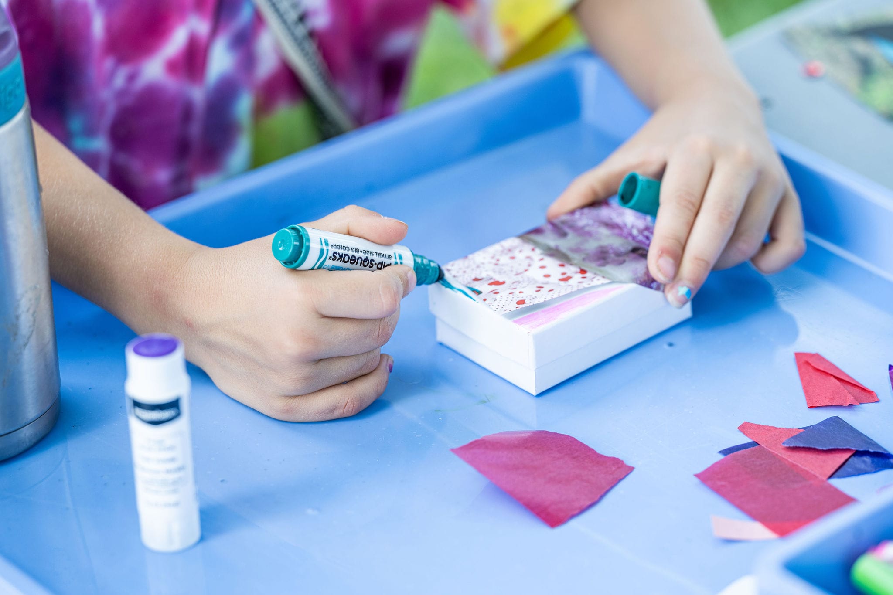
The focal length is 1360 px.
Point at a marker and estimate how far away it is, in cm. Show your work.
Pixel: (349, 255)
Edge pixels: (274, 241), (472, 298)
Apparent size = √((472 - 274)² + (298 - 241)²) = 206 px
Actual size ≈ 7.9 cm
Distance from the camera = focal length × actual size / apparent size = 1360 × 7.9 / 206 = 52.2 cm
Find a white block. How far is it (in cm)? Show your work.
Pixel: (552, 331)
Edge pixels: (437, 340), (690, 315)
Apparent size = √((690 - 437)² + (340 - 315)²) = 254 px
Actual size ≈ 10.5 cm
Distance from the camera = focal length × actual size / apparent size = 1360 × 10.5 / 254 = 56.2 cm
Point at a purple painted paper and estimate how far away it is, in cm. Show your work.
Pixel: (601, 242)
Edge pixels: (531, 229), (647, 253)
Apparent size = √((647 - 531)² + (253 - 229)²) = 118 px
Actual size ≈ 5.4 cm
Distance from the camera = focal length × actual size / apparent size = 1360 × 5.4 / 118 = 62.2 cm
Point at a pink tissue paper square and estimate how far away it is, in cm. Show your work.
Pixel: (545, 471)
Edge pixels: (452, 450), (616, 484)
Apparent size = √((616 - 452)² + (484 - 450)²) = 167 px
Actual size ≈ 6.3 cm
Distance from the camera = focal length × actual size / apparent size = 1360 × 6.3 / 167 = 51.3 cm
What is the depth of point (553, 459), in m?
0.518
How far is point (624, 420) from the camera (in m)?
0.542
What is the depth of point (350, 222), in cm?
53.6
